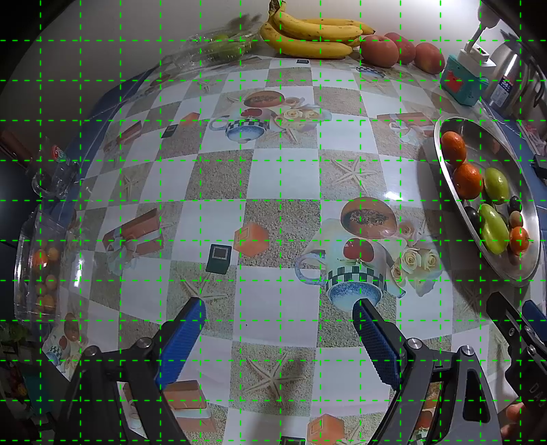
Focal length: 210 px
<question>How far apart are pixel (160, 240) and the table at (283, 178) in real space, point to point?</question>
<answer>Looks like 0.135 m.</answer>
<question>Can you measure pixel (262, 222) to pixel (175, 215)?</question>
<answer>Estimated: 0.091 m.</answer>
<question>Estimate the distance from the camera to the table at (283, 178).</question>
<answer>Roughly 0.192 m.</answer>
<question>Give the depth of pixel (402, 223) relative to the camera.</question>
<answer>0.168 m or so.</answer>
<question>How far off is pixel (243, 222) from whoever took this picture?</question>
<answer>I'd estimate 0.183 m.</answer>
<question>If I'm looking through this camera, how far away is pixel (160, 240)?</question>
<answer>Somewhere near 0.186 m.</answer>
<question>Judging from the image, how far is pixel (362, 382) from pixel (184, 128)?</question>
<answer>I'd say 0.342 m.</answer>
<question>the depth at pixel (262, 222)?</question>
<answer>About 0.181 m from the camera.</answer>
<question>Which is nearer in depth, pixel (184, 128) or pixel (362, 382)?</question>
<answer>The closer one is pixel (362, 382).</answer>
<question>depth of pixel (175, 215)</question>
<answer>Close to 0.193 m.</answer>
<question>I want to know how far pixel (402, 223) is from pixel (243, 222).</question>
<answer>The distance is about 0.145 m.</answer>
